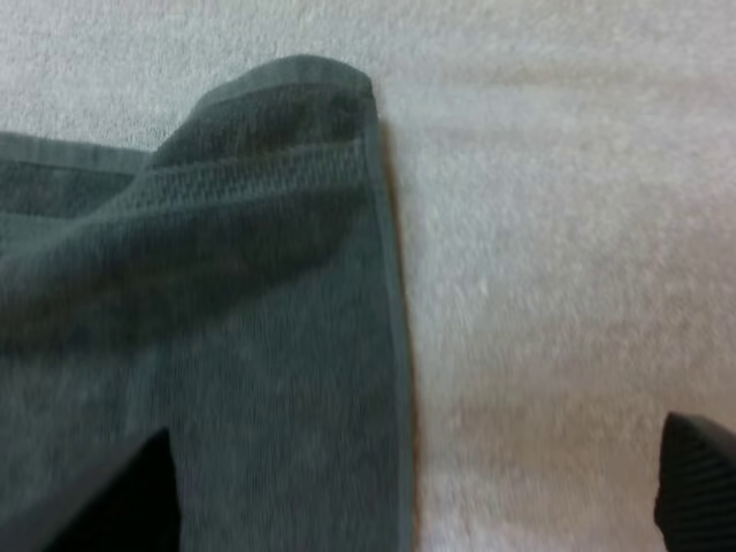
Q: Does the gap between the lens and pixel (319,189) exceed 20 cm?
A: yes
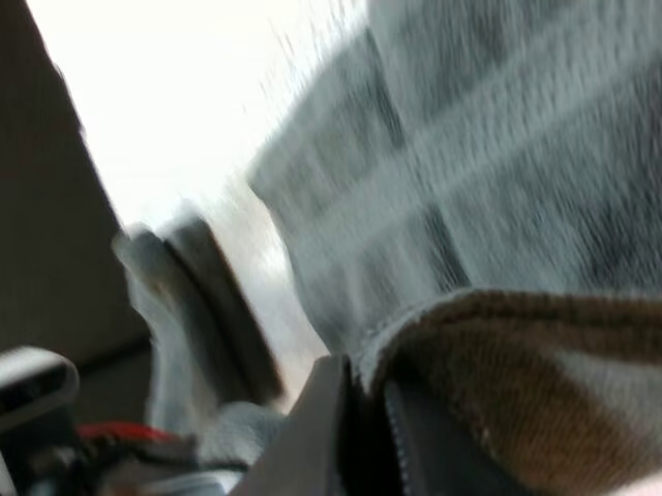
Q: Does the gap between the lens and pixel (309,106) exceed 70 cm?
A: no
